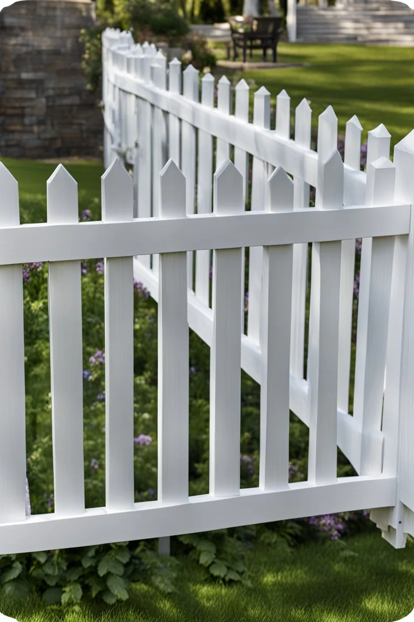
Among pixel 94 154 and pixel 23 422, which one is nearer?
pixel 23 422

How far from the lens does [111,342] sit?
6.64 ft

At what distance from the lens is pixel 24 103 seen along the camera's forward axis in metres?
10.6

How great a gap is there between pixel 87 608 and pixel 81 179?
5091 millimetres

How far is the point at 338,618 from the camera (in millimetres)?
2484

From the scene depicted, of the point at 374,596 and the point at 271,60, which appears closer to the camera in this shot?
the point at 374,596

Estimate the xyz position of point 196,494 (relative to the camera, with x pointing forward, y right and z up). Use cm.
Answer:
(320, -4, -71)

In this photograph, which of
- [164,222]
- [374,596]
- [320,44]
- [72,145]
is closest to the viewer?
[164,222]

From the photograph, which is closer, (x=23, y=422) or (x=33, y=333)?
(x=23, y=422)

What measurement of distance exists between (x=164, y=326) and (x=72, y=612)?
995 millimetres

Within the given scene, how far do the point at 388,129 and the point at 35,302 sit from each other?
302cm

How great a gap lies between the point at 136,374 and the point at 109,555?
1.56 meters

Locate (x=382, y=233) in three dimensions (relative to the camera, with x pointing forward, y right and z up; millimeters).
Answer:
(2141, 458, 201)

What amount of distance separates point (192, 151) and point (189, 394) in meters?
1.16

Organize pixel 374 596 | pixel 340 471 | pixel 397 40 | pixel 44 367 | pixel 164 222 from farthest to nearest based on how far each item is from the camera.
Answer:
pixel 397 40 > pixel 44 367 > pixel 340 471 > pixel 374 596 > pixel 164 222

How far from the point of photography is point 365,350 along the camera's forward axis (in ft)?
7.63

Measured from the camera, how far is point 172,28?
9.67 meters

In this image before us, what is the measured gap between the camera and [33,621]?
2.43 m

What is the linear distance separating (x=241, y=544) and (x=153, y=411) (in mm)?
948

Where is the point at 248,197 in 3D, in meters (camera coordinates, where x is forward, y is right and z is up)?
(5.23, 0.26, 0.72)

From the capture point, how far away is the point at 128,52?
5.75 m

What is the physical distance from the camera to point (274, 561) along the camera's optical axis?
9.66ft

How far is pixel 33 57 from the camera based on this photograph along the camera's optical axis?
11.3m
